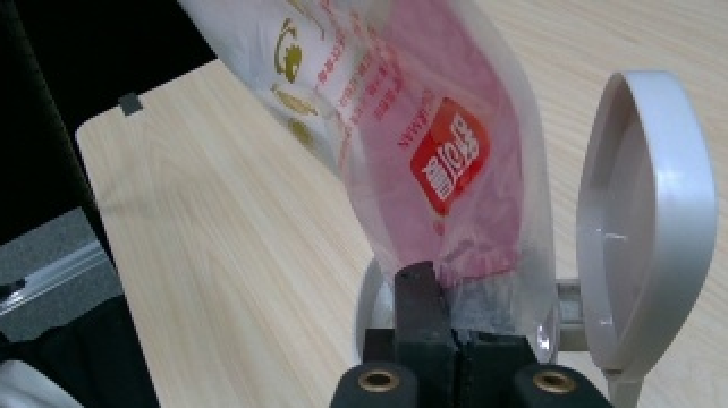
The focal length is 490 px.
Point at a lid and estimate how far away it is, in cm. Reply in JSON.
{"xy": [624, 277], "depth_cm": 15.7}
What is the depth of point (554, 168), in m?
0.36
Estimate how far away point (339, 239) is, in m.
0.36
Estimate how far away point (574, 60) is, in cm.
44.5
